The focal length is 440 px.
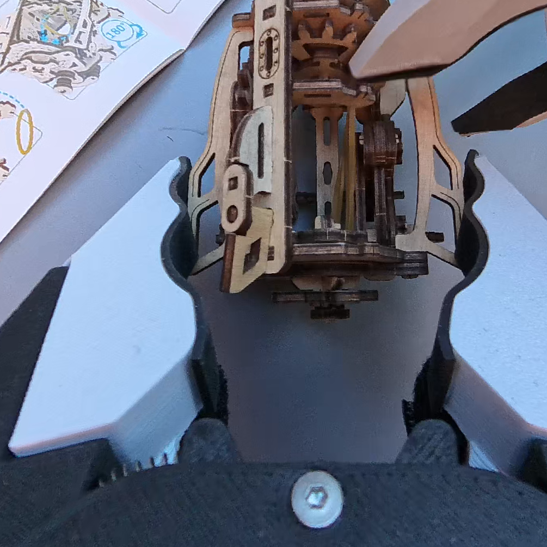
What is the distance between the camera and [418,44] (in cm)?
9.2

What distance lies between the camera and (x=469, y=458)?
3.07 inches

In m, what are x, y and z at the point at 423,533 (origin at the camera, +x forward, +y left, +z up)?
(0.052, -0.017, -0.027)

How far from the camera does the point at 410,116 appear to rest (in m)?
0.184

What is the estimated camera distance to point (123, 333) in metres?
0.082

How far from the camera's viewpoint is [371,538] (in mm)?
52

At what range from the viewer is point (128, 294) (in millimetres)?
89

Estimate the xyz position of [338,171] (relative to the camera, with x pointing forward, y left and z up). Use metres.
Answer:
(0.123, -0.020, 0.031)

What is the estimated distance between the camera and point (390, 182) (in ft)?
0.401

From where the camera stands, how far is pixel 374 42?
0.098 meters

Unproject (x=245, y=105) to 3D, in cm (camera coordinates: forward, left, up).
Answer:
(11.9, 0.7, 4.9)

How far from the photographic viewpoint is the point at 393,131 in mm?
119
